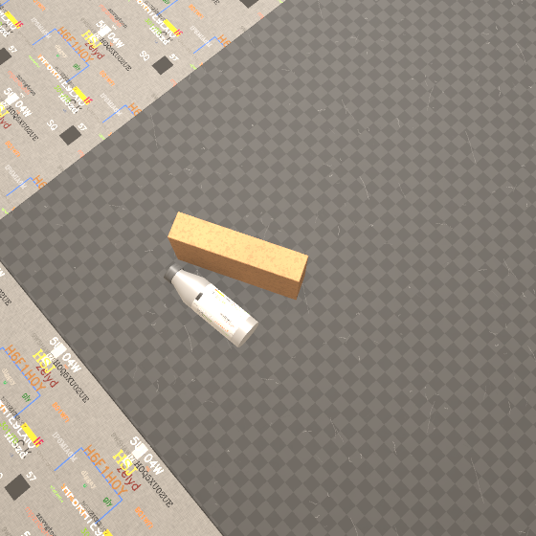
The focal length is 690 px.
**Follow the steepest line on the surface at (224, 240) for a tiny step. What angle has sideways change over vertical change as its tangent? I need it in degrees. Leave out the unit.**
90

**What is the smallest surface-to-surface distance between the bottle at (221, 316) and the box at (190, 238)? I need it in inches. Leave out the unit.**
0.5

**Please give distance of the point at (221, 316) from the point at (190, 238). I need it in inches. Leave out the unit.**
4.9

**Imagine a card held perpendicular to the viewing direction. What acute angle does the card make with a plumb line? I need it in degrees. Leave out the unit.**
75

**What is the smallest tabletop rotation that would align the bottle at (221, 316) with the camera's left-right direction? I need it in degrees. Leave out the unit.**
40

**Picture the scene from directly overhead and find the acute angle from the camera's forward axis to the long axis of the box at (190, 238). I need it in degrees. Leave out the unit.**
70

